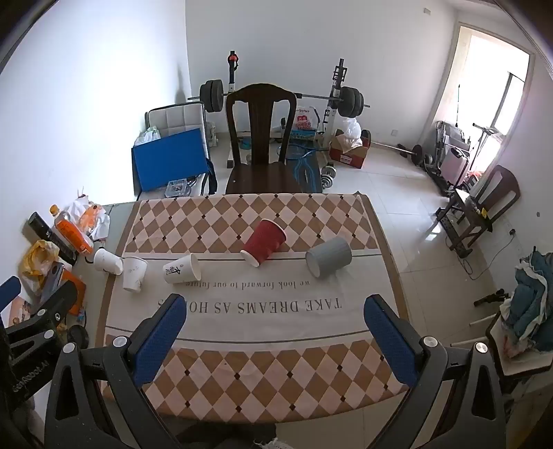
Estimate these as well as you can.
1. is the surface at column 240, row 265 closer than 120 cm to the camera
Yep
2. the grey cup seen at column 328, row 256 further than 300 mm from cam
Yep
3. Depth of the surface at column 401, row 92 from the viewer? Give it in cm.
179.0 cm
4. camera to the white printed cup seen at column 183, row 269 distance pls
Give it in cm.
49.1 cm
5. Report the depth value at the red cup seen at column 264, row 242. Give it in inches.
21.5 in
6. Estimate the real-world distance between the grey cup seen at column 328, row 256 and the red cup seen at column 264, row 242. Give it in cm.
16.6 cm
